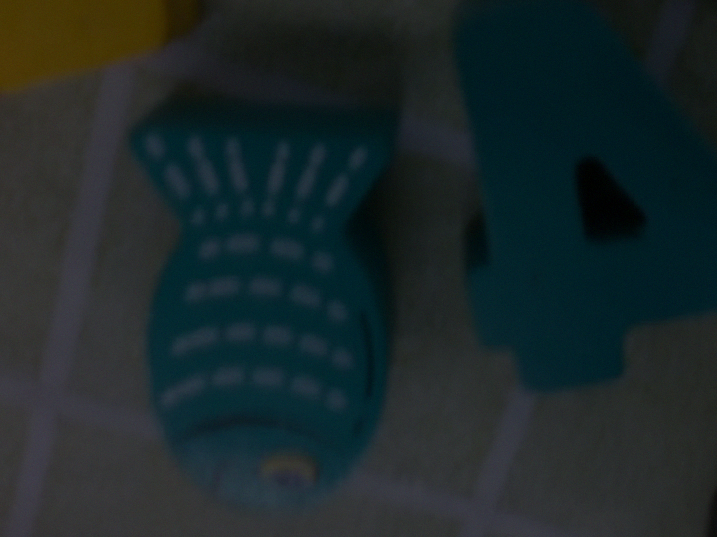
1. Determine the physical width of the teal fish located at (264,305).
0.025 metres.
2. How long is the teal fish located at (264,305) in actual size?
0.044 metres.
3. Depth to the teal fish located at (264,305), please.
0.117 metres.
